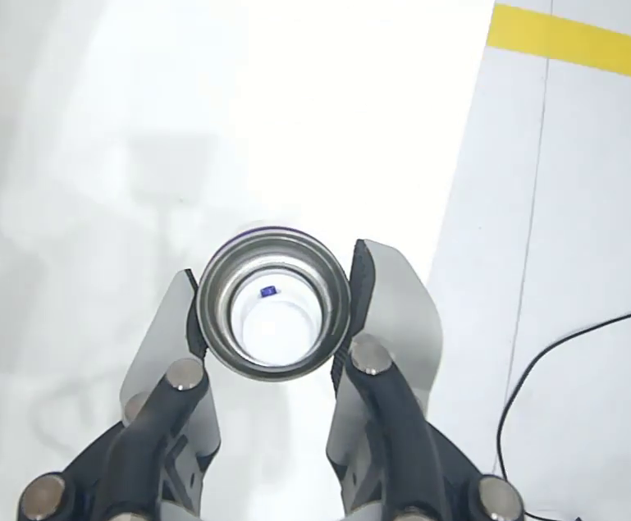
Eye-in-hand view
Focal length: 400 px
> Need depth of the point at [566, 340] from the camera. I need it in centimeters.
approximately 95.7 cm
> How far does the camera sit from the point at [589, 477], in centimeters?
approximately 100.1 cm
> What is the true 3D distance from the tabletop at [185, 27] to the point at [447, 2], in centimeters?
approximately 16.8 cm
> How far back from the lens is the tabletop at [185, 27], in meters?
approximately 0.224 m
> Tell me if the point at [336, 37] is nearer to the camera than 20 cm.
no
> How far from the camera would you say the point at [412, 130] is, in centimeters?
approximately 25.3 cm
